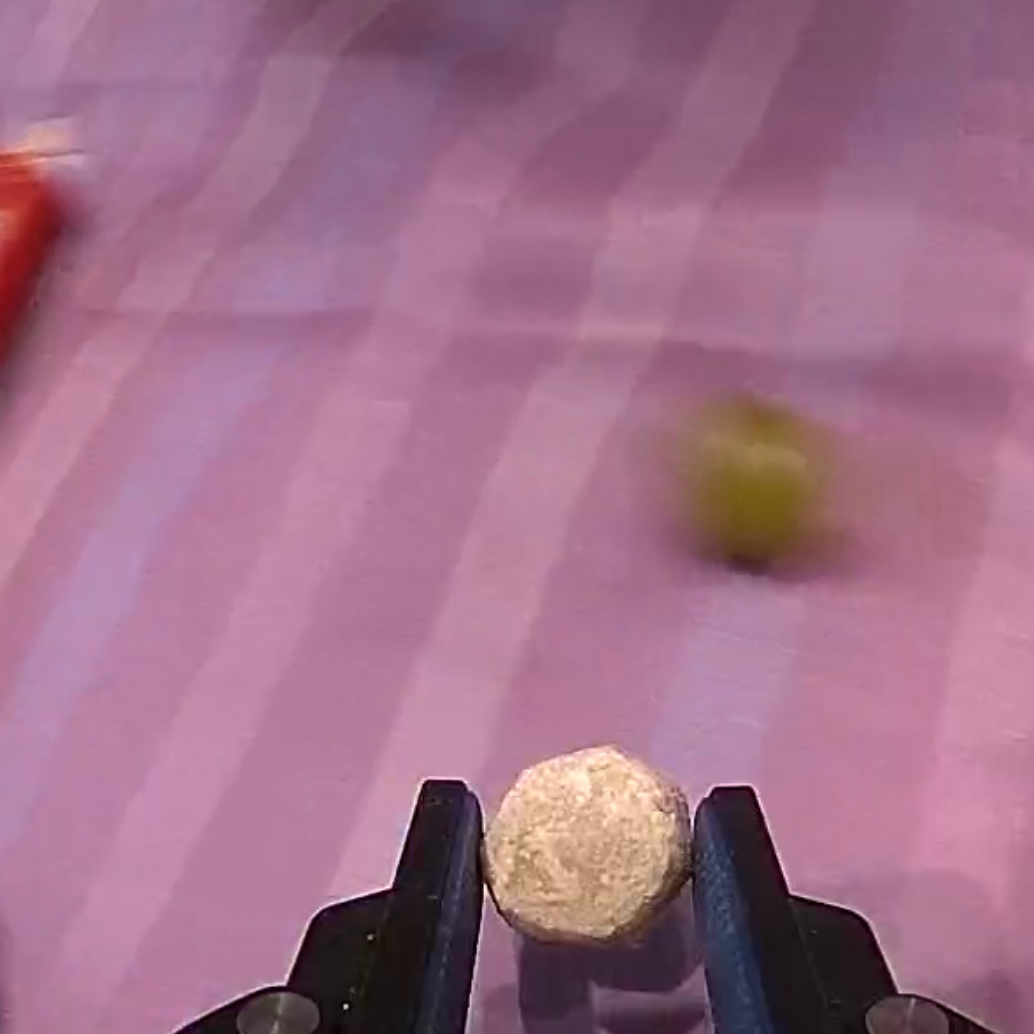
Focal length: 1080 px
Question: Which side of the frame, left or right, is free of the green round fruit at pixel (743, 472)?
Answer: left

Question: Sorting detections by x descending, would the green round fruit at pixel (743, 472) come after or before an object sitting exactly at the image centre?
Answer: before

